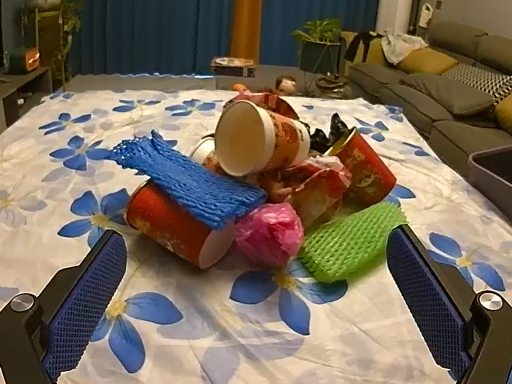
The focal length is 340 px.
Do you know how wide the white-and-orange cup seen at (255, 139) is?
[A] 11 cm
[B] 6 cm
[B]
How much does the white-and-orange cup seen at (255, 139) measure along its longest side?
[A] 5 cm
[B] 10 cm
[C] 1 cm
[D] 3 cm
[B]
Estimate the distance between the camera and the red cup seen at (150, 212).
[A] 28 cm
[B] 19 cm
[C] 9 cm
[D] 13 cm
[A]
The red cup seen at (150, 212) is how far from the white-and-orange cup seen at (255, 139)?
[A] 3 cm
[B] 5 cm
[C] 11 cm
[C]
